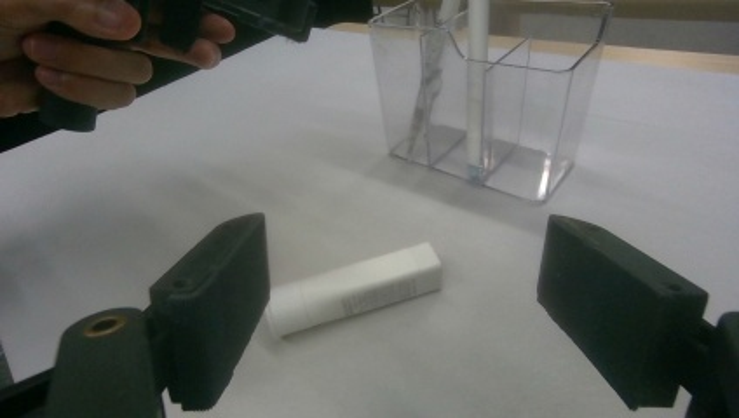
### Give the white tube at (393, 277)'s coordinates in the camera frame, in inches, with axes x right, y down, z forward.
(0.5, 1.3, 7.3)

